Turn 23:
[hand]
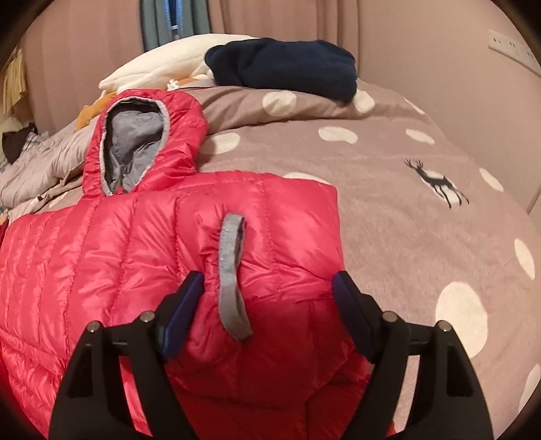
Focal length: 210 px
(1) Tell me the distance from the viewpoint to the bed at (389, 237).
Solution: 16 centimeters or so.
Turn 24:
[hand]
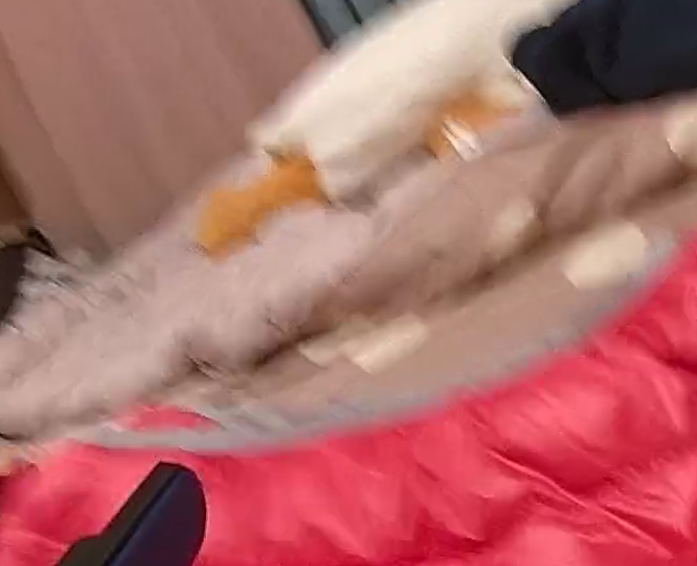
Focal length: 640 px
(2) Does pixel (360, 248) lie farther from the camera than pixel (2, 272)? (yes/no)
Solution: No.
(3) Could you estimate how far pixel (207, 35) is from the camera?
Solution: Maybe 135 centimeters.
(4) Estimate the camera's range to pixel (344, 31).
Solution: I'd estimate 125 centimeters.
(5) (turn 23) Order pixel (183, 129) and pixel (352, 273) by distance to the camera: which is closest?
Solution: That's pixel (352, 273).
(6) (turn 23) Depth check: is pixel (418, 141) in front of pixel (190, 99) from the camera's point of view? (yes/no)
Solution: No.
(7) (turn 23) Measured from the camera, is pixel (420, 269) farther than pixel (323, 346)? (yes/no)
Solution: Yes.
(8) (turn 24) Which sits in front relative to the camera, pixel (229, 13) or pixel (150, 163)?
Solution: Pixel (229, 13), I think.
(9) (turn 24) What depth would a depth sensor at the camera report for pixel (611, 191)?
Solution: Looks like 48 centimeters.
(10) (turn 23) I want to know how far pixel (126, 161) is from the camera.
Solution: It's roughly 24 centimeters from the lens.
